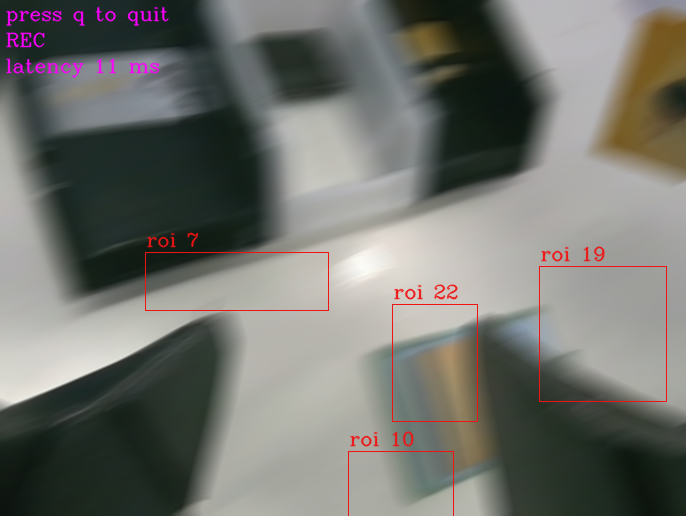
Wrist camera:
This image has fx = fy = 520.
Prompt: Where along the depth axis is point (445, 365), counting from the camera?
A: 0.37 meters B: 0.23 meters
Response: A: 0.37 meters

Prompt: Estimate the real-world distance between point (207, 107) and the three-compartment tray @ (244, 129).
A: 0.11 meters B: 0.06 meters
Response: B: 0.06 meters

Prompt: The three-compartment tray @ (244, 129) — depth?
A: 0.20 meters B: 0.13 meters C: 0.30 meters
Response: C: 0.30 meters

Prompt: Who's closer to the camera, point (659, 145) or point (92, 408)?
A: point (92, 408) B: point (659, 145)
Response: A: point (92, 408)

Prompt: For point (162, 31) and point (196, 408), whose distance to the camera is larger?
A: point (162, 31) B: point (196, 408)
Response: A: point (162, 31)

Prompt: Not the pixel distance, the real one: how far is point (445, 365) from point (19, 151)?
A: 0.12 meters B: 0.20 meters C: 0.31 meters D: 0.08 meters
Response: C: 0.31 meters

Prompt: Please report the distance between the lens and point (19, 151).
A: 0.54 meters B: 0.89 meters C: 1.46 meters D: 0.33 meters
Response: D: 0.33 meters

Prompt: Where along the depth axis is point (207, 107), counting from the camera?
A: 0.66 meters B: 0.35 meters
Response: B: 0.35 meters

